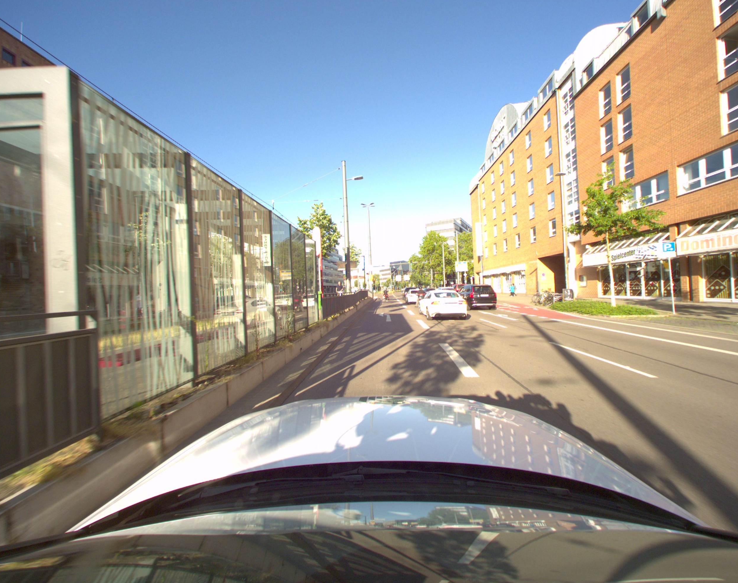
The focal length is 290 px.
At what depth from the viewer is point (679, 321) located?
10.9 meters

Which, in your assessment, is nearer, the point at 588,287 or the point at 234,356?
the point at 234,356

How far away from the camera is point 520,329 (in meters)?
10.3

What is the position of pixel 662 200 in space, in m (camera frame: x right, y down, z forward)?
(18.36, -5.63, 17.10)

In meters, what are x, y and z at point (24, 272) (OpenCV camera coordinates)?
(-30.60, -1.67, 26.49)

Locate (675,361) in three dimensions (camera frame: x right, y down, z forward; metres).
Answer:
(6.15, 1.38, 5.53)

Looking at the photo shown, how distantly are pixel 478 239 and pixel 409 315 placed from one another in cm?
3865

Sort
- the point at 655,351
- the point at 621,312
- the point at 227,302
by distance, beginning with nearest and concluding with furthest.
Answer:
the point at 227,302, the point at 655,351, the point at 621,312

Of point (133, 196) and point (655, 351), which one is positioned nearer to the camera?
point (133, 196)

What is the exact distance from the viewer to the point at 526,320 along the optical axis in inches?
509

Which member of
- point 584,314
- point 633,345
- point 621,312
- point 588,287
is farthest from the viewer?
point 588,287

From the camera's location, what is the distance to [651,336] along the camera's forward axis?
27.1 feet

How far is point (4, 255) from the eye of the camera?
24.9m

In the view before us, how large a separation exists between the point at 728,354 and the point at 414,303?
22316mm

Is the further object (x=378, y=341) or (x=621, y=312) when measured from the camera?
(x=621, y=312)

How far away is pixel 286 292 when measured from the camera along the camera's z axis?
6204 mm

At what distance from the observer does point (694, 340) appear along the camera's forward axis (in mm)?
7494

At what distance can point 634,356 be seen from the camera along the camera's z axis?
6.00 m

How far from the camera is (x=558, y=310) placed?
17235 millimetres

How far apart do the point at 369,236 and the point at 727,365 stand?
40.3 metres

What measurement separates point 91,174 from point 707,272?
25232mm

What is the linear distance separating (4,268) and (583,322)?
41.6 meters

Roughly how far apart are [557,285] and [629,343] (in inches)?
1111
